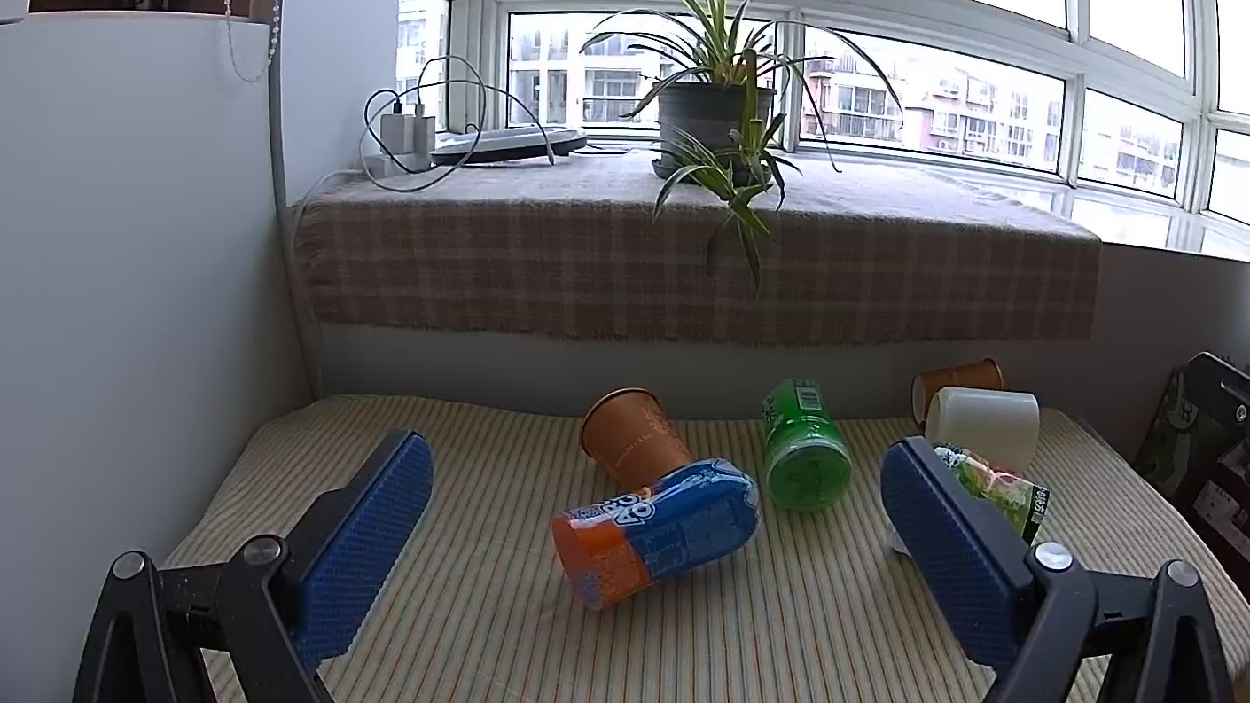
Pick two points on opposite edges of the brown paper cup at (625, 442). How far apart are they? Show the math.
Physical span ≈ 6.0 cm
Edges: (597, 461), (665, 417)
Span in pixels = sqrt((665 - 597)^2 + (461 - 417)^2) = 81 px
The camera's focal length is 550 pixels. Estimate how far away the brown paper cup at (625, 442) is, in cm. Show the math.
Depth = focal length * physical span / span in pixels = 550 * 6.0 / 81 = 40.7 cm
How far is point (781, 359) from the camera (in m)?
0.53
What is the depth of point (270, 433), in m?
0.42
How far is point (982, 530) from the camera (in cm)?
7.1
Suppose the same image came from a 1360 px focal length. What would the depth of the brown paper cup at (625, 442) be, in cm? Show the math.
Depth = focal length * physical span / span in pixels = 1360 * 6.0 / 81 = 100.7 cm
